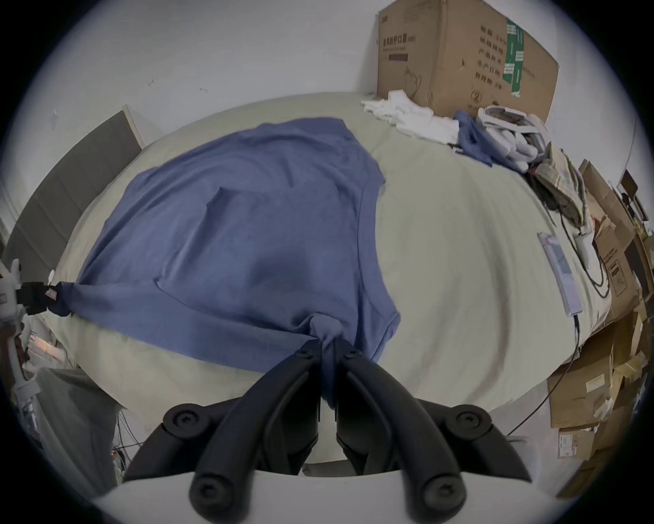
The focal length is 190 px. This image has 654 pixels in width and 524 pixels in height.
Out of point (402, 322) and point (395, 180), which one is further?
point (395, 180)

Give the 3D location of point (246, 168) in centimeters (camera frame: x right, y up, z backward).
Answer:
(-12.8, 14.9, -26.8)

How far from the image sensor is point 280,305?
0.14 metres

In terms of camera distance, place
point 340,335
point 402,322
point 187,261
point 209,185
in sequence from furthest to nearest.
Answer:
point 209,185
point 187,261
point 402,322
point 340,335

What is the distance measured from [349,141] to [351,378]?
0.34 meters

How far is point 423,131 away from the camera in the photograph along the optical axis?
1.099 ft

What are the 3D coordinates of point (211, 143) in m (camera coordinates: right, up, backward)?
(-0.254, 0.261, -0.324)

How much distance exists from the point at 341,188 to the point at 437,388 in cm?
22.9

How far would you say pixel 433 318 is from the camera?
0.14m

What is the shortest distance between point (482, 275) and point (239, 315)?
0.23 metres

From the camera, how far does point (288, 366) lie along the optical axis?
0.08 metres

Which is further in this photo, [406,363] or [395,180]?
[395,180]

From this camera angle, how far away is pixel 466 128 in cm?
30.8

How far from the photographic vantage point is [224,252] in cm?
17.3

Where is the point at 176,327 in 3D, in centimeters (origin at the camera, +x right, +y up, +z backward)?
(-13.5, -5.8, -13.4)

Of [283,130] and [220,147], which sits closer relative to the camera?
[283,130]

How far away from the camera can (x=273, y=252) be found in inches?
6.77

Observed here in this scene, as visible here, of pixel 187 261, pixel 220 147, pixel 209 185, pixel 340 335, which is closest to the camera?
pixel 340 335

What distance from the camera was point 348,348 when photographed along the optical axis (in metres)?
0.10

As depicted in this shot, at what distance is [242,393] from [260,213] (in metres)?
0.18

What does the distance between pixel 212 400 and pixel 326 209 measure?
0.693ft

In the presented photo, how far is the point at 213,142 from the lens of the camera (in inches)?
12.72

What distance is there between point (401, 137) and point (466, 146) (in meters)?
0.16
